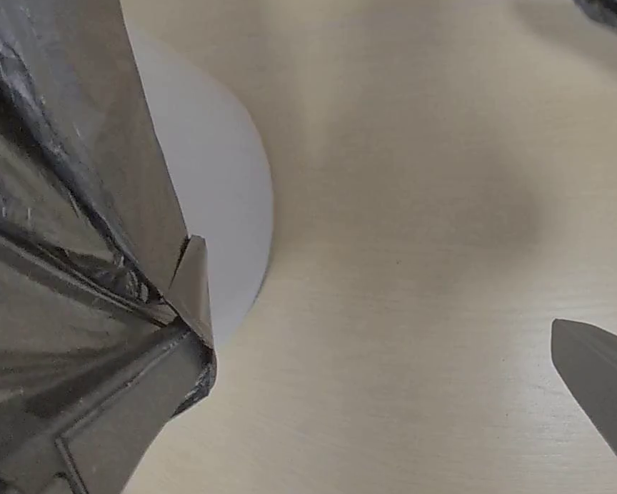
Question: Which is further into the scene, the spot at pixel x=313, y=38 or the spot at pixel x=513, y=234?
Answer: The spot at pixel x=313, y=38

Question: Give me the depth of the spot at pixel x=361, y=201. Use cm.
Answer: 17.7 cm

Question: Let me check the distance from the spot at pixel x=558, y=430 to the spot at pixel x=333, y=47. Use cm.
Answer: 22.1 cm

Question: Could you estimate how far the spot at pixel x=333, y=47 is from the camera? Use cm.
Answer: 18.2 cm

Question: Tell me which of the spot at pixel x=558, y=430 and the spot at pixel x=247, y=357 sits nearer to the lens.
Answer: The spot at pixel x=558, y=430

Question: How far from the camera would you say the spot at pixel x=395, y=452 is? Use cm.
Answer: 17.5 cm

Question: Measure the spot at pixel x=361, y=201 to the spot at pixel x=513, y=234, straight line. Use cm.
Answer: 7.2 cm

